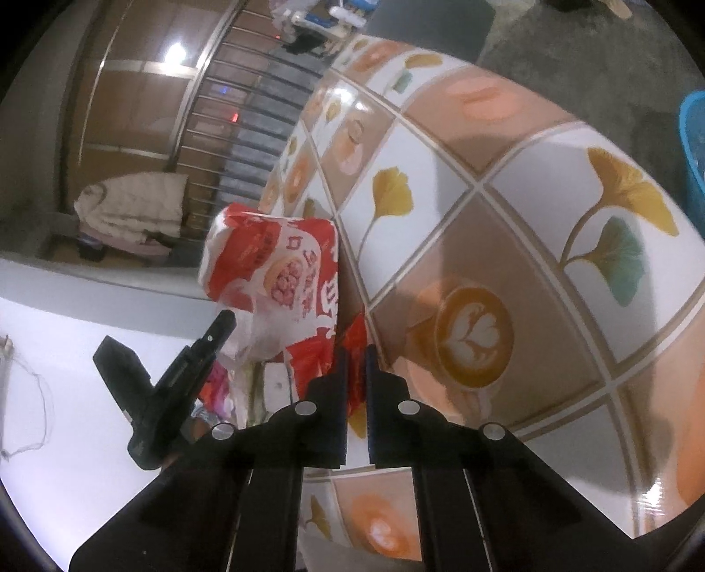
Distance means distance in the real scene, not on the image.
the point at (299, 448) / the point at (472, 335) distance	9.0 cm
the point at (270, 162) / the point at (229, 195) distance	48.7 cm
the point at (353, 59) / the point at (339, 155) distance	19.8 cm
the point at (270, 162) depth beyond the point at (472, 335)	201.0 cm
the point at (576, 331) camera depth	7.6 cm
